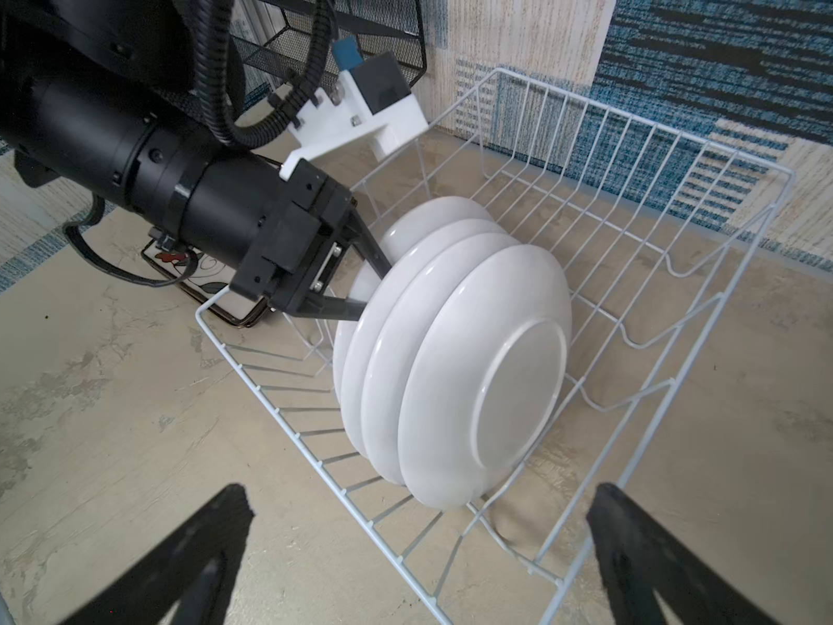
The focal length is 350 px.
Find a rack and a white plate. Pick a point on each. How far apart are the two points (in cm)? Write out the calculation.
Rack: at (597, 183), depth: about 50.6 cm
White plate: at (483, 387), depth: about 20.4 cm
Offset across the image: about 30.4 cm
Depth offset = 50.6 - 20.4 = 30.2 cm
Total distance = sqrt(offset across the image^2 + depth offset^2) = sqrt(30.4^2 + 30.2^2) = 42.9 cm
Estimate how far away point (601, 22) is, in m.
0.39
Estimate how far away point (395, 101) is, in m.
0.20
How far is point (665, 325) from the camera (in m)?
0.38
